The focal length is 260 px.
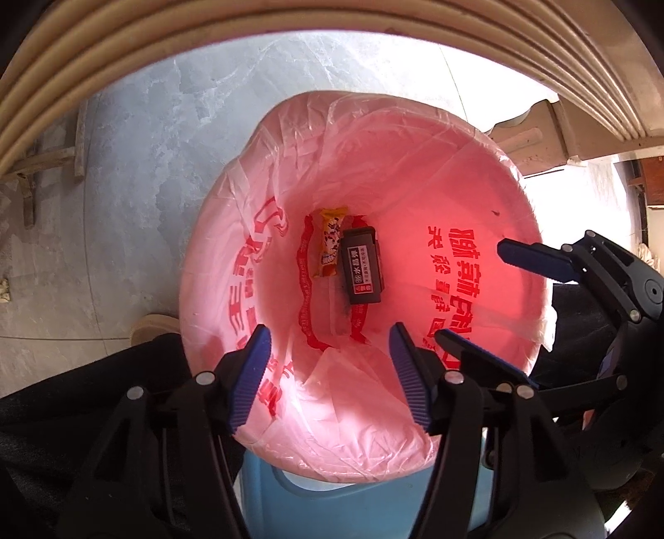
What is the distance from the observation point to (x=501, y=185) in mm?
148

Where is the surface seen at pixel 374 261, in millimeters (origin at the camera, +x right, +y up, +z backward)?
(60, 8, -358)

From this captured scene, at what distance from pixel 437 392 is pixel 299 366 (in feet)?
0.62

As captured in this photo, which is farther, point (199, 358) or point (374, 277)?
point (374, 277)

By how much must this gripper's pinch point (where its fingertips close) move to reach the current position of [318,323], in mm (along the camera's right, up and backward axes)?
(-20, -49, -243)

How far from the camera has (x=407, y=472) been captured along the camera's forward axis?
0.457 feet

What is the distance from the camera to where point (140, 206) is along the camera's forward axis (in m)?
0.33

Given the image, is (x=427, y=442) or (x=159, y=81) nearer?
(x=427, y=442)

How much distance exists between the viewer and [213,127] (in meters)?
0.34

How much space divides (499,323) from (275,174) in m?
0.22

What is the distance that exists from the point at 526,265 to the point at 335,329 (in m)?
0.30

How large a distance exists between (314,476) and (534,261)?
0.19m

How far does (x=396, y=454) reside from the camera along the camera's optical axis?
0.500 ft

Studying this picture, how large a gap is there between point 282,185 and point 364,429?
0.20 m

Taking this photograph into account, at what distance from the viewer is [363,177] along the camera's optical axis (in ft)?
0.70

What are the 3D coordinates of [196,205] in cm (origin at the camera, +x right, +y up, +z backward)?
(-21.2, 9.6, -35.3)

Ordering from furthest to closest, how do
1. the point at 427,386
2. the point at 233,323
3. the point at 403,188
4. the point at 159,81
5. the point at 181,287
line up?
the point at 159,81 > the point at 403,188 > the point at 233,323 > the point at 181,287 > the point at 427,386

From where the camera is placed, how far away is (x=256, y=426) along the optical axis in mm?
128

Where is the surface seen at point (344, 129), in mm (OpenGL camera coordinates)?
(7, 72, -121)

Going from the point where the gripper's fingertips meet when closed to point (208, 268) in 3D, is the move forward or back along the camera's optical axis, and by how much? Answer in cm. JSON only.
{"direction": "back", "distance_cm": 1.9}

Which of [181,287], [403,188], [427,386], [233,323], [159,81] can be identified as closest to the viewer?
[427,386]

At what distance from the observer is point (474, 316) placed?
0.22 meters

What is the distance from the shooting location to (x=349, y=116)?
11.3 centimetres

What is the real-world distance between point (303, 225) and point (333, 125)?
0.22 meters

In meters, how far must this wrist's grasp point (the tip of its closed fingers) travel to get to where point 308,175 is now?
0.10

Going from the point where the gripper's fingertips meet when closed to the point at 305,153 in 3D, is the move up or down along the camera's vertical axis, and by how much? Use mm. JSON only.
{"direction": "up", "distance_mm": 96}

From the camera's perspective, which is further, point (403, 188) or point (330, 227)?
point (330, 227)
